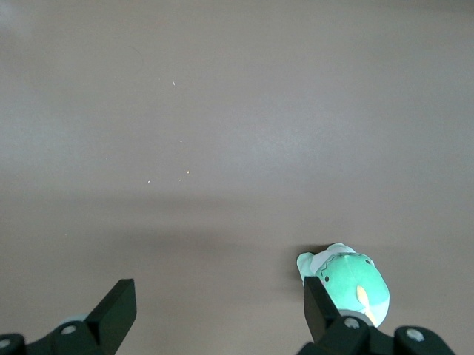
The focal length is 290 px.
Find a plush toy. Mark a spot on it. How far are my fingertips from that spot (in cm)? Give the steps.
Where the fingertips would meet: pixel (219, 282), depth ~ 16.4 cm
Plush toy: pixel (356, 286), depth ~ 39.8 cm
Forward = object depth - fingertip depth = 39.8 - 16.4 = 23.4 cm
Right of the fingertips ~ 17.6 cm
Down from the fingertips ~ 9.1 cm
Distance = sqrt(forward**2 + right**2 + down**2) = sqrt(23.4**2 + 17.6**2 + 9.1**2) = 30.7 cm
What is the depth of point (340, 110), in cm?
56.7
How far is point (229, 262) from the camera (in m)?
0.588
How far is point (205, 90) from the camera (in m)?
0.571
